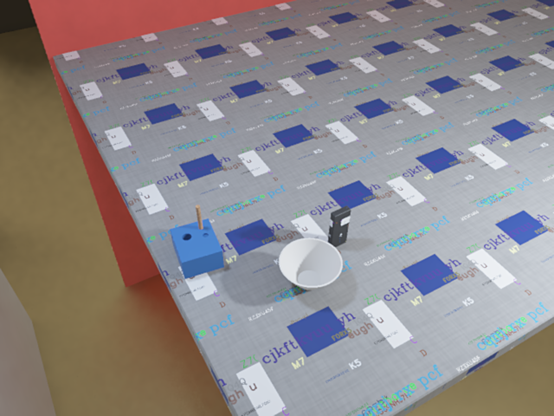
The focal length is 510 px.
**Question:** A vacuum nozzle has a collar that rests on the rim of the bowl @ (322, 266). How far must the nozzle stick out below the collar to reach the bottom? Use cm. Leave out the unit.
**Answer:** 4.0

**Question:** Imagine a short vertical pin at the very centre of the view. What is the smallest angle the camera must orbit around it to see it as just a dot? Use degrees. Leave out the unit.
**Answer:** 46

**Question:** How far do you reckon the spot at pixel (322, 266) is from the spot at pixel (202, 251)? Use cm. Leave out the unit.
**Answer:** 17.3

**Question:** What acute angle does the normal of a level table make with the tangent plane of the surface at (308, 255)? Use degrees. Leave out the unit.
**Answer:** 33

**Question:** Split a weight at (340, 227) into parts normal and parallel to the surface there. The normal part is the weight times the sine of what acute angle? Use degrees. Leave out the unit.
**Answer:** 0

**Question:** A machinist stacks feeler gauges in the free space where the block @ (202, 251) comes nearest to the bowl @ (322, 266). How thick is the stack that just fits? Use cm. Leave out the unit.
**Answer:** 8.3

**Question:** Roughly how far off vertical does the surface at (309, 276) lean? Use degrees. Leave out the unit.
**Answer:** 90

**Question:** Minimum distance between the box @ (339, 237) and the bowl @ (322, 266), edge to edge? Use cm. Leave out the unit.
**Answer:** 2.4

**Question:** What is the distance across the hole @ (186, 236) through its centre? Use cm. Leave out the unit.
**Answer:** 1.4

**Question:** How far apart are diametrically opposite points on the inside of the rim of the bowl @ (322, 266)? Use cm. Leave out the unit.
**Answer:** 8.4

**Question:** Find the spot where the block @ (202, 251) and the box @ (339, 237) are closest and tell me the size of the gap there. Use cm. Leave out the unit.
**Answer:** 16.1

